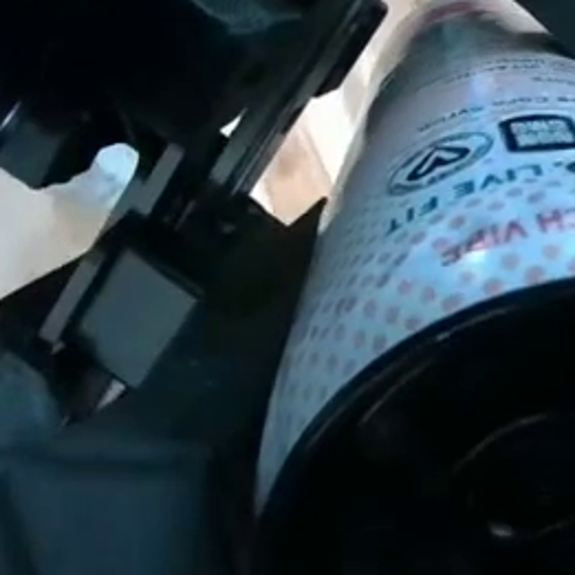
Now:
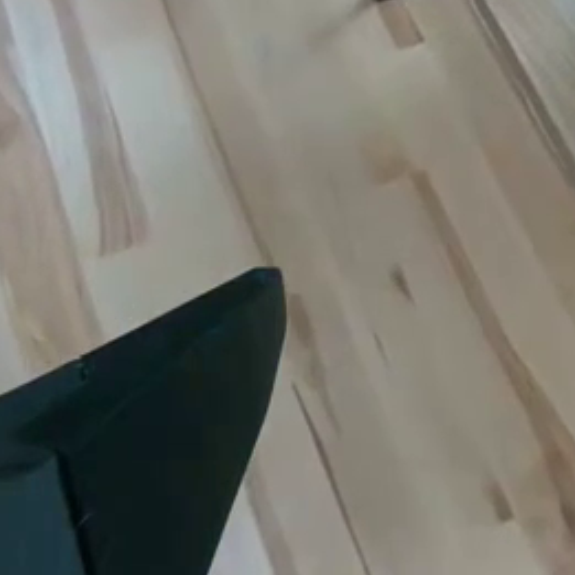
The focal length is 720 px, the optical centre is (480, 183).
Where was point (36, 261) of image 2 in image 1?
hidden
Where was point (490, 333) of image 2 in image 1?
out of view
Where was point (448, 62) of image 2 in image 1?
out of view
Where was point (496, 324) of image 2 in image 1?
out of view
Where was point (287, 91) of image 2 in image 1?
hidden
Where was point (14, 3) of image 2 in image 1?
hidden
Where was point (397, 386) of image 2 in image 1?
out of view
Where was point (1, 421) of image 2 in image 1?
on the gripper
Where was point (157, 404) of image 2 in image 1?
on the gripper
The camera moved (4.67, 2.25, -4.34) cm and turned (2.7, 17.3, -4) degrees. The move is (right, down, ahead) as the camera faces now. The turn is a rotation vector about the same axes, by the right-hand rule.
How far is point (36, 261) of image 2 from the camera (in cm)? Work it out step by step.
In image 1: hidden, so can't triangulate
Depth: about 42.3 cm
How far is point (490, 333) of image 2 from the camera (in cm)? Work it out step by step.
In image 1: out of view, so can't triangulate
Depth: about 45.6 cm
